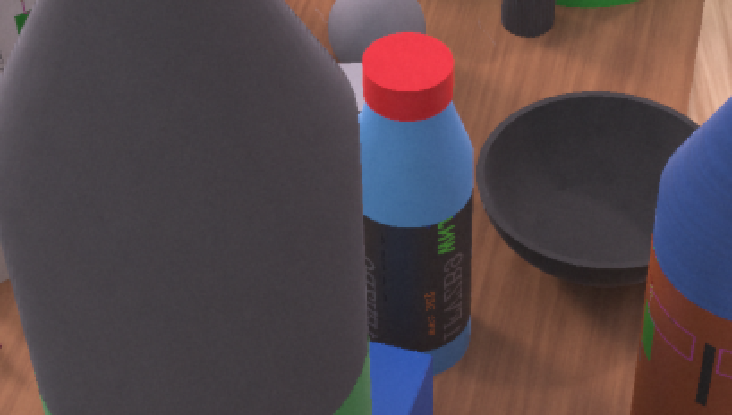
Which is closer to where the photo was taken from, the spot at pixel column 212, row 378 or the spot at pixel column 387, row 362? Use a full sentence.
Answer: Comparing the spot at pixel column 212, row 378 with the spot at pixel column 387, row 362, the nearer to the camera is the spot at pixel column 212, row 378.
Which is closer to where the photo was taken from, the spot at pixel column 156, row 387 or the spot at pixel column 595, row 31? Use a full sentence.
Answer: Comparing the spot at pixel column 156, row 387 with the spot at pixel column 595, row 31, the nearer to the camera is the spot at pixel column 156, row 387.
Please tell me the depth of the spot at pixel column 344, row 29 as seen from the camera. Use a full sentence.
Answer: Looking through the camera, the spot at pixel column 344, row 29 is about 0.758 m away.
Tell me the distance between the camera and the spot at pixel column 584, row 213. Use a full sentence.
Answer: The depth of the spot at pixel column 584, row 213 is 0.715 m.
For this image, determine the depth of the spot at pixel column 480, row 279. Use a full sentence.
Answer: The spot at pixel column 480, row 279 is at a depth of 0.696 m.
